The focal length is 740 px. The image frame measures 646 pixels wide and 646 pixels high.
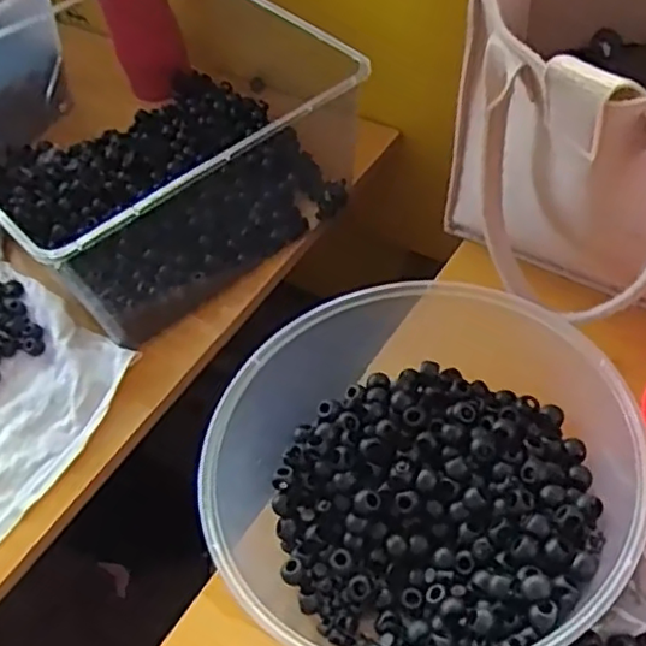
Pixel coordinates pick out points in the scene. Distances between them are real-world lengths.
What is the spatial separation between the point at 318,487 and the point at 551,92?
0.865ft

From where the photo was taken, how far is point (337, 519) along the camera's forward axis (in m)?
0.443

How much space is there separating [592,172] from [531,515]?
194mm

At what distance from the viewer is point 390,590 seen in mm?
420

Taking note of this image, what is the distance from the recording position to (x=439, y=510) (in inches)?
16.75

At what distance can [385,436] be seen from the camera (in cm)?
44.5

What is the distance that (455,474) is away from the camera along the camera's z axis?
0.422 metres

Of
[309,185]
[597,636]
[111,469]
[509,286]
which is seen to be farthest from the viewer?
[309,185]

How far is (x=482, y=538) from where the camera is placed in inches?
15.95

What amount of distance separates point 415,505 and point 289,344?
121mm

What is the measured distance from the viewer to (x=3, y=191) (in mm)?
727

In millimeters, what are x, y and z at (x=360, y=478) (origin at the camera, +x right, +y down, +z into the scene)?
(24, 95, 446)

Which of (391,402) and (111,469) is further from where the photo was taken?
(111,469)

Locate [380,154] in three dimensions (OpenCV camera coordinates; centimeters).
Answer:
(6.1, -17.1, 76.8)

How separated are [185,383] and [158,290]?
80mm

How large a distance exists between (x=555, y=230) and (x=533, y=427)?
131 mm

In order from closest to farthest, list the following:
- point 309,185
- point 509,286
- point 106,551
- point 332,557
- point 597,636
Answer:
1. point 597,636
2. point 332,557
3. point 509,286
4. point 309,185
5. point 106,551

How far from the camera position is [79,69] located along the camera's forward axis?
841 millimetres

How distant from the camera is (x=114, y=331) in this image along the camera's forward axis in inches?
24.72

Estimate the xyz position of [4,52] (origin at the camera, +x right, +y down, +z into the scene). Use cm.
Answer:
(-30.3, -25.8, 75.1)

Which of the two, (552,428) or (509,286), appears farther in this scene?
(509,286)

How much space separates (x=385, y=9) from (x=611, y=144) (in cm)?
71.9

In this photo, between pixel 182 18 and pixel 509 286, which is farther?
pixel 182 18
